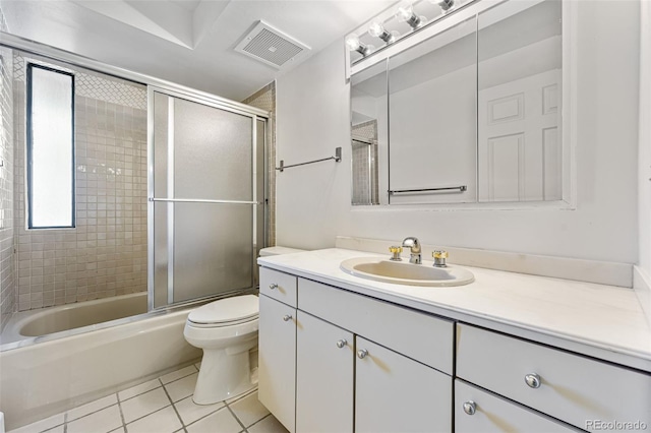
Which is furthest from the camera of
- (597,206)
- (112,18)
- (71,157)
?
(71,157)

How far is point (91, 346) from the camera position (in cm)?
149

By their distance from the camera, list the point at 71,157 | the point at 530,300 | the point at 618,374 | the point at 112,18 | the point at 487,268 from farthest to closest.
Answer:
the point at 71,157, the point at 112,18, the point at 487,268, the point at 530,300, the point at 618,374

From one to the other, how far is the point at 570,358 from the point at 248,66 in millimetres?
2425

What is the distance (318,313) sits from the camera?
1027 millimetres

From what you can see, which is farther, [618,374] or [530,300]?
[530,300]

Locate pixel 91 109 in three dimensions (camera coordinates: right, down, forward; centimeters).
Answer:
(-201, -92, 224)

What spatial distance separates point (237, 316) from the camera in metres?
1.52

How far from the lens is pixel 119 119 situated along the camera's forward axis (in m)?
2.39

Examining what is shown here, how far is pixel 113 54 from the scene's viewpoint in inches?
76.4

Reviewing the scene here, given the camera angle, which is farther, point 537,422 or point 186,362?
point 186,362

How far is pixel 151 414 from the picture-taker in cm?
138

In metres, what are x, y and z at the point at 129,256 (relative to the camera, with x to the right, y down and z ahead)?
(-1.84, 0.38, 2.45)

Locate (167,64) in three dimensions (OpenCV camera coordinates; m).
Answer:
(-1.25, -1.21, 2.07)

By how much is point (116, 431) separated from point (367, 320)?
4.61 feet

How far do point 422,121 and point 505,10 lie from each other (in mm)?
532

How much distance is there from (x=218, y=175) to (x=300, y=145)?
698 millimetres

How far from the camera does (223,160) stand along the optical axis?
6.91ft

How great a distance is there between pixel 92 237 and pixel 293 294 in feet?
7.15

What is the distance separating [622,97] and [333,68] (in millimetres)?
1463

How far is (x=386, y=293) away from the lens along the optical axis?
2.61ft

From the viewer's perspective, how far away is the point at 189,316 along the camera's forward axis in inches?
59.9

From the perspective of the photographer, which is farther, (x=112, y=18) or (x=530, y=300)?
(x=112, y=18)
